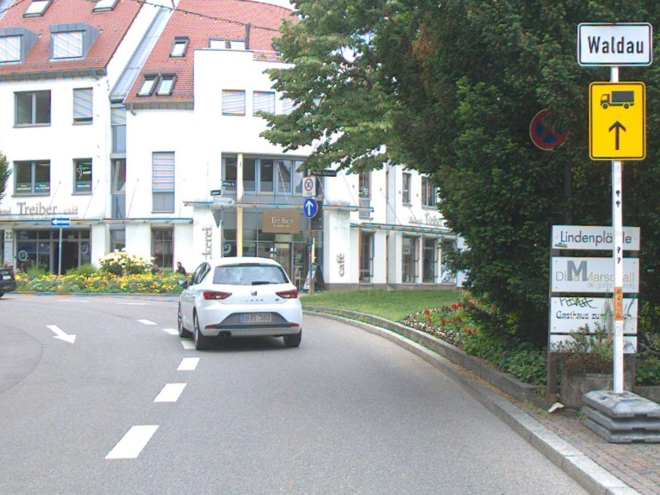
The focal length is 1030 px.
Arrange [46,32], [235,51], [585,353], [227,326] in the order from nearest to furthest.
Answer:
[585,353] < [227,326] < [235,51] < [46,32]

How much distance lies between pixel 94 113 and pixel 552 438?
43.8 meters

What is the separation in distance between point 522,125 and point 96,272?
102ft

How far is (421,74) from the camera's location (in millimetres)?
12202

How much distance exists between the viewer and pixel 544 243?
10.9m

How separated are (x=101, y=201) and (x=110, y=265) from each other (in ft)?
28.8

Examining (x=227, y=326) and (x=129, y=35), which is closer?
(x=227, y=326)

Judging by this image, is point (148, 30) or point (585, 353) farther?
point (148, 30)

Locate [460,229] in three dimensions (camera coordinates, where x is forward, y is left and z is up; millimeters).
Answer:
(11961, -1505, 192)

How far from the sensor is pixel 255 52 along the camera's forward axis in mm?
48424

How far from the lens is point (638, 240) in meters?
9.25

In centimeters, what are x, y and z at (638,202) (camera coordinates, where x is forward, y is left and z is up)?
(960, -286, 40)

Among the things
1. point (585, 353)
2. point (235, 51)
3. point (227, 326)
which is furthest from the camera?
point (235, 51)

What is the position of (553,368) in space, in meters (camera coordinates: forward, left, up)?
(9.60, -2.08, -1.07)

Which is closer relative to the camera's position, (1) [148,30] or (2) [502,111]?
(2) [502,111]

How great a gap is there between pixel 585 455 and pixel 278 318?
892cm

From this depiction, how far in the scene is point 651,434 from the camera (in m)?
7.88

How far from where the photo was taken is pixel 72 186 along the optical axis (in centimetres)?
4937

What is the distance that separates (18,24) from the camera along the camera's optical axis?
5410 centimetres

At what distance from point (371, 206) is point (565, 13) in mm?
43110

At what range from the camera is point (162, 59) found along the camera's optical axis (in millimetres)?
50716

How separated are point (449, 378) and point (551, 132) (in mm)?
3465

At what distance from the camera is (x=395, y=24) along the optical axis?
39.8 ft
